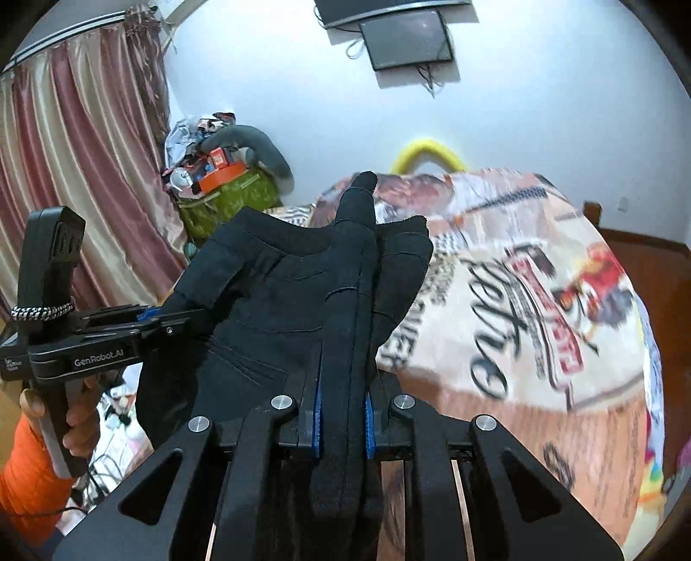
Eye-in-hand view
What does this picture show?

A gripper holds up a piece of dark clothing in front of a bed with a printed cover, with another hand-held gripper at the left and curtains and a pile of belongings behind.

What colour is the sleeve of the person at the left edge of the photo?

Bright orange

what depth is the bedspread @ <539, 345> at
In centimeters, please.

26.9 centimetres

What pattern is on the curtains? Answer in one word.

Stripes

